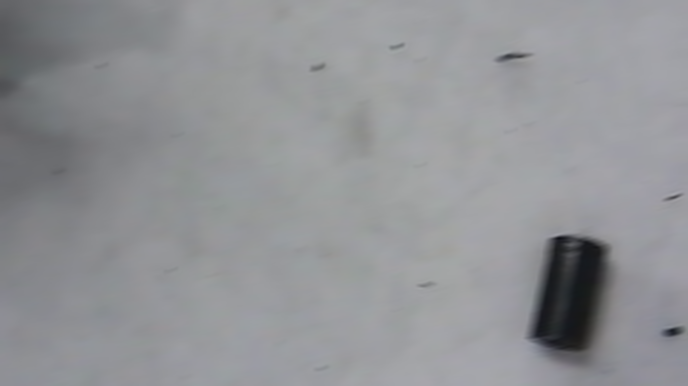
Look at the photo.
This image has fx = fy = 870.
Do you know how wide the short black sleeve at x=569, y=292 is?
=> 1.8cm
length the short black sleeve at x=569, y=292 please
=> 3.6cm
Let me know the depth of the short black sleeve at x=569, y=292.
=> 27.6cm
